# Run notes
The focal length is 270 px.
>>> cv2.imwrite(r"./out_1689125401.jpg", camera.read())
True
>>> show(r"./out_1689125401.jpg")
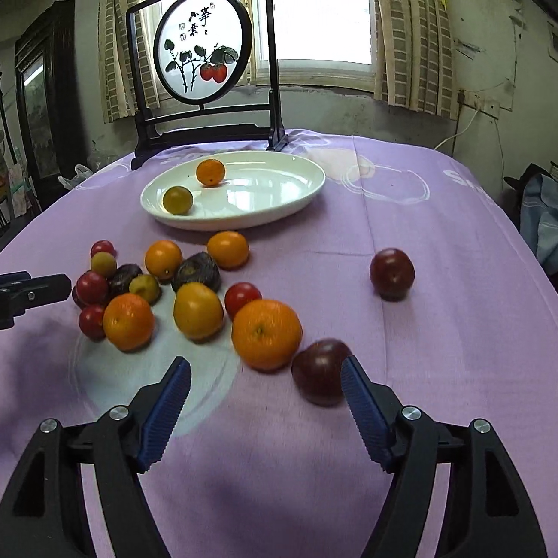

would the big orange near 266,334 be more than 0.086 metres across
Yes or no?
no
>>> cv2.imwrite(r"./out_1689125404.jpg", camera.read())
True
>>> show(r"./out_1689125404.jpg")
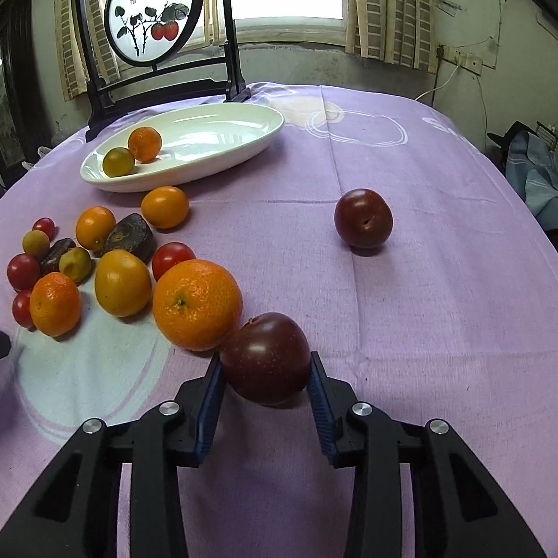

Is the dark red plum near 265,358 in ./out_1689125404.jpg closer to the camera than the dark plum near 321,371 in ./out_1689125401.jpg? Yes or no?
yes
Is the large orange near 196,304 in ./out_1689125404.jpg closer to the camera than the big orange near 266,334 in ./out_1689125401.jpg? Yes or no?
yes
